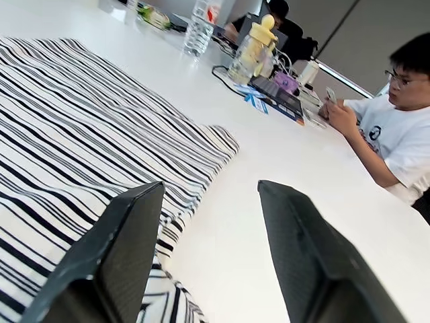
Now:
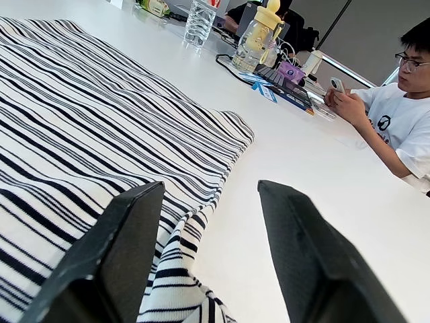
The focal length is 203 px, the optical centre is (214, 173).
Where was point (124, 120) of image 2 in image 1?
[118, 136]
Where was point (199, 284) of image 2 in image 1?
[169, 277]
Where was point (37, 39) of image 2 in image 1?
[44, 59]
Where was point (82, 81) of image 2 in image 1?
[83, 100]
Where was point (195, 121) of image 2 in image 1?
[184, 135]
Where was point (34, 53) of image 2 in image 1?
[40, 73]
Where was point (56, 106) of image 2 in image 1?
[59, 124]
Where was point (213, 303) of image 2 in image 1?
[179, 291]
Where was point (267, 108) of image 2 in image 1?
[257, 119]
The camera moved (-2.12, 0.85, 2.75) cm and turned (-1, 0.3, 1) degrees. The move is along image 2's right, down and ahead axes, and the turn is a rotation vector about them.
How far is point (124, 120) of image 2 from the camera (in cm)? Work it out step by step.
In image 1: (118, 136)
Lens distortion: small
Corrected for the turn = (118, 136) rotated by (1, -0.3, -1) degrees = (116, 134)
Disparity in y = 134 - 120 = 14 px
Pixels from centre = 134 - 173 = -39 px
Depth = (focal length * move down - pixels from centre * move ahead) / disparity = (203 * 0.85 - (-39) * 2.75) / 14 = (172.55 - (-107.25)) / 14 = 279.8 / 14 = 20.0 cm
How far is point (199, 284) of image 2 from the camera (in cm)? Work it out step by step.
In image 1: (169, 277)
Lens distortion: small
Corrected for the turn = (169, 277) rotated by (1, -0.3, -1) degrees = (170, 273)
Disparity in x = 170 - 199 = -29 px
Pixels from centre = 170 - 214 = -44 px
Depth = (focal length * move right - pixels from centre * move ahead) / disparity = (203 * (-2.12) - (-44) * 2.75) / (-29) = (-430.36 - (-121)) / (-29) = -309.36 / (-29) = 10.7 cm
